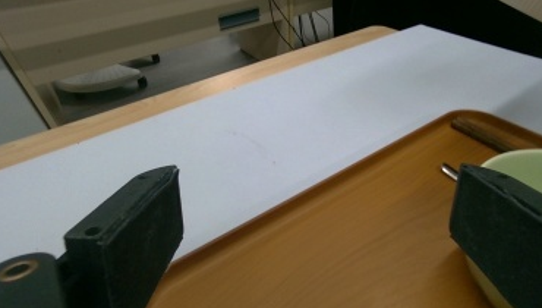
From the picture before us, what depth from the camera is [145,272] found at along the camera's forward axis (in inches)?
2.98

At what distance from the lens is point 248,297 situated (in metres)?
0.21

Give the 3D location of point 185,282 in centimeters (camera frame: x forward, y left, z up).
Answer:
(22.0, 5.9, -8.9)

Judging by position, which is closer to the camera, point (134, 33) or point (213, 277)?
point (213, 277)

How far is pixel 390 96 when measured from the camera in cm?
39.7

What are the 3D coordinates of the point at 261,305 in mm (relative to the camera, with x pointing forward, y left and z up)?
(202, 6, -98)

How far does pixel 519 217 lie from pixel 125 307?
89 millimetres

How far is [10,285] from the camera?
0.06m

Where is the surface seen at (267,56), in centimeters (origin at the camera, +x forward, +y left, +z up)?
(189.4, 2.0, 57.6)

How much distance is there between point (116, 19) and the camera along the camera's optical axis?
1.23m

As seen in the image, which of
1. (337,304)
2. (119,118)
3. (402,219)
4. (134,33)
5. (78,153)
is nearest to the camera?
(337,304)

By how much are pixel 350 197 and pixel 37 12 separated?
129.2cm

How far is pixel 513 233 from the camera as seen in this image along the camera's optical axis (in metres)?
0.07

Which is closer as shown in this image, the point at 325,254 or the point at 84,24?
the point at 325,254

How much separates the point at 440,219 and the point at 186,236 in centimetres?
20.0

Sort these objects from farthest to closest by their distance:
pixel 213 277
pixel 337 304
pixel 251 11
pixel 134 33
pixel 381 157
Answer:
pixel 251 11 > pixel 134 33 > pixel 381 157 > pixel 213 277 > pixel 337 304

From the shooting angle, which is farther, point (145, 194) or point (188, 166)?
point (188, 166)

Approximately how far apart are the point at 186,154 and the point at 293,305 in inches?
7.68

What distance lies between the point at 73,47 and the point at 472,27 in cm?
138.2

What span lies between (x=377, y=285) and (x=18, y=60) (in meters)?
1.40

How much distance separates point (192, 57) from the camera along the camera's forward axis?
82.74 inches

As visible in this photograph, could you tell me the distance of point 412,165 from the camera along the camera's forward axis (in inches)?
11.49

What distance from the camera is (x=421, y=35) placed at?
0.55 metres
